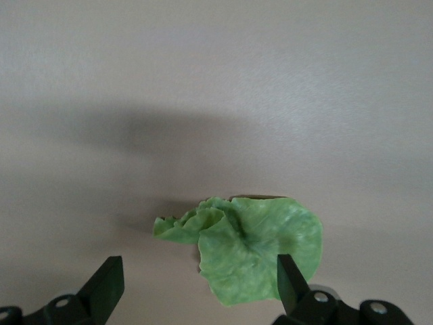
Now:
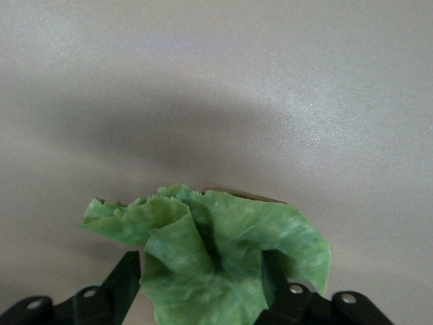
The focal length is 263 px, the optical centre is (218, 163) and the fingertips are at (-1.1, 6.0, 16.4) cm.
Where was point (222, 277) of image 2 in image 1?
[253, 253]
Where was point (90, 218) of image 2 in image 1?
[157, 230]
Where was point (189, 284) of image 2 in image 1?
[231, 262]
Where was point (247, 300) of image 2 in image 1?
[271, 266]
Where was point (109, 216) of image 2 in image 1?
[171, 227]
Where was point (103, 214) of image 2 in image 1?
[166, 226]
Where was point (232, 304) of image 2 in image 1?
[262, 270]
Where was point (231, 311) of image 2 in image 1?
[262, 275]
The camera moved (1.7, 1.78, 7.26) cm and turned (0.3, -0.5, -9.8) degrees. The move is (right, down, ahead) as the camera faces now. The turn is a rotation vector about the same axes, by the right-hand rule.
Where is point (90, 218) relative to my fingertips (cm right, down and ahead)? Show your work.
Match in image 1: (157, 230)
Lens distortion: small
Corrected for the turn = (157, 230) rotated by (-0.3, 0.5, 9.8) degrees = (149, 220)
Shift in x = 149 - 90 = 59 px
Pixels from centre = 149 - 218 = -69 px
Depth = (focal length * move right - pixels from centre * move ahead) / shift = (263 * 1.7 - (-69) * 7.26) / 59 = (447.1 - (-500.94)) / 59 = 948.04 / 59 = 16.1 cm
Right of the camera = (x - centre x) * depth / focal length = (90 - 218) * 16.1 / 263 = -7.8 cm
Down from the camera = (y - centre y) * depth / focal length = (218 - 163) * 16.1 / 263 = 3.4 cm
Offset = (right, down, depth) - fingertips = (-7.8, 3.4, 16.1) - (-1.1, 6.0, 16.4) = (-6.7, -2.6, -0.3) cm
Between the fingers? no
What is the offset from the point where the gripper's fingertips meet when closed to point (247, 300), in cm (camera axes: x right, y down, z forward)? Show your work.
Match in image 1: (271, 266)
Lens distortion: small
Corrected for the turn = (271, 266) rotated by (-0.3, 0.5, 9.8) degrees = (255, 275)
Shift in y = 275 - 300 = -25 px
Pixels from centre = 275 - 163 = 112 px
Depth = (focal length * move down - pixels from centre * move ahead) / shift = (263 * 1.78 - 112 * 7.26) / (-25) = (468.14 - 813.12) / (-25) = -344.98 / (-25) = 13.8 cm
Right of the camera = (x - centre x) * depth / focal length = (247 - 218) * 13.8 / 263 = 1.5 cm
Down from the camera = (y - centre y) * depth / focal length = (300 - 163) * 13.8 / 263 = 7.2 cm
Offset = (right, down, depth) - fingertips = (1.5, 7.2, 13.8) - (-1.1, 6.0, 16.4) = (2.6, 1.2, -2.6) cm
Between the fingers? maybe
